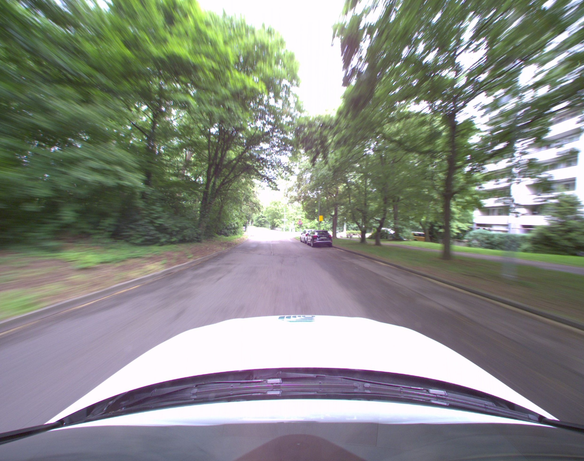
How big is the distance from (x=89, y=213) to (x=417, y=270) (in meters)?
12.1

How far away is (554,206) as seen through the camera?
18011mm

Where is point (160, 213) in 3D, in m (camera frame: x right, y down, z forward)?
(-6.29, -0.81, 10.93)

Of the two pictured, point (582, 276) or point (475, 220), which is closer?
point (582, 276)

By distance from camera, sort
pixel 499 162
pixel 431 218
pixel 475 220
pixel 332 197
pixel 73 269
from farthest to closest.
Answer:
pixel 475 220
pixel 332 197
pixel 431 218
pixel 499 162
pixel 73 269

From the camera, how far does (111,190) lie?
341 inches

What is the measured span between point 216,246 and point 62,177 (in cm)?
1118

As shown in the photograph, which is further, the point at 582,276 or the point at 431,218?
the point at 431,218

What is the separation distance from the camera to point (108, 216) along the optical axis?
1035 centimetres

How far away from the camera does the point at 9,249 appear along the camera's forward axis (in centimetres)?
632

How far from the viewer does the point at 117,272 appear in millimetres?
6695

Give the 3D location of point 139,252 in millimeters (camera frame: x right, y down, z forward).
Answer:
(-6098, 873, 9152)

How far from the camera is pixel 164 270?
7964mm

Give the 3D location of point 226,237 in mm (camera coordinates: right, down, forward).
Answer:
(-7806, 863, 27176)

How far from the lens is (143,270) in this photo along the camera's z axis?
746cm

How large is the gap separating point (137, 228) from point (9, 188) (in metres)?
3.95

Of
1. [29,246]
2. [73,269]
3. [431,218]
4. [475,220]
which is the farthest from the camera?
[475,220]

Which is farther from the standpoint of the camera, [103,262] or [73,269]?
[103,262]

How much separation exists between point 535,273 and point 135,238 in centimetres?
1489

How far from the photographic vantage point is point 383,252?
1387 centimetres

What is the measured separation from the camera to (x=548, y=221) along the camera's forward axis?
60.1 ft

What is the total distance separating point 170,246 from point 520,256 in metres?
19.4

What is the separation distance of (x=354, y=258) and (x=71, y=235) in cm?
1172
